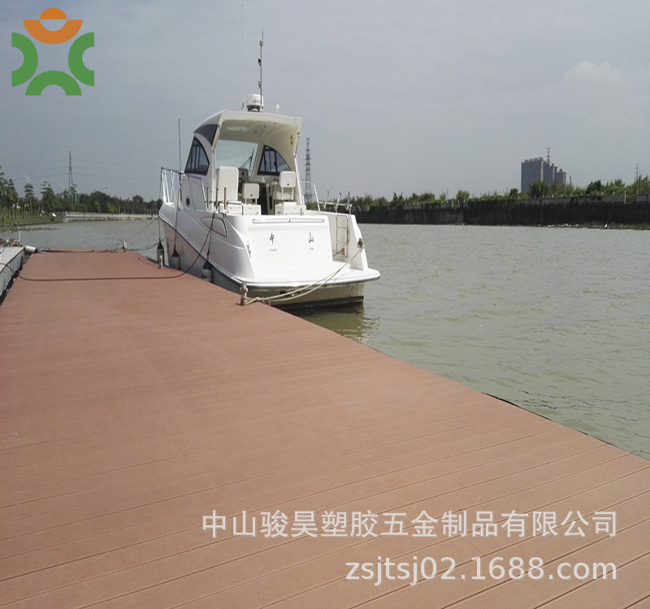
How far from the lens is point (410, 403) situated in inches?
121

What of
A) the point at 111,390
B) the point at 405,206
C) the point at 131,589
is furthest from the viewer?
the point at 405,206

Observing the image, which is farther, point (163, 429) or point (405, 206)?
point (405, 206)

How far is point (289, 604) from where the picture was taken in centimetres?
155

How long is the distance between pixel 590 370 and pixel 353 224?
4.29 metres

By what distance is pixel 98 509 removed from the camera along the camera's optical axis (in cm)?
201

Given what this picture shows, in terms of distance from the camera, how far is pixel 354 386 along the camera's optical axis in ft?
11.1

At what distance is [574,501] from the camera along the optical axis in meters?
2.07

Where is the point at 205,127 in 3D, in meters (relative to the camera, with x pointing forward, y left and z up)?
(9.41, 2.14, 3.17)

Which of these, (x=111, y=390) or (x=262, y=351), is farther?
(x=262, y=351)

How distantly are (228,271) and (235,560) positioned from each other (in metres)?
6.42

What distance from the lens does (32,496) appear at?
209cm

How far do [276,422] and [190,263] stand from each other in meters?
7.70

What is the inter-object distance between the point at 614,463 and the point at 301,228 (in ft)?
20.1

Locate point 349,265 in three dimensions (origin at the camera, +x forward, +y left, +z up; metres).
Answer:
(8.50, -0.40, 0.64)

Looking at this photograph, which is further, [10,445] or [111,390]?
[111,390]

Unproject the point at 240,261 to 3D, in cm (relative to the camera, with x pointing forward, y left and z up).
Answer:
(756, 122, 61)

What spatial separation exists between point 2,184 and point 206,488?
63.7 m

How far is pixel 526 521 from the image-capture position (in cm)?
196

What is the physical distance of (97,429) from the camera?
270 cm

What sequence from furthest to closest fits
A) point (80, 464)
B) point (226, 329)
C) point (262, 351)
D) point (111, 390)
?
point (226, 329) → point (262, 351) → point (111, 390) → point (80, 464)

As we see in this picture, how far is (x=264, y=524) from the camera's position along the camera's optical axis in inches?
75.9

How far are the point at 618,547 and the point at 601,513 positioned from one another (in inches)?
7.8
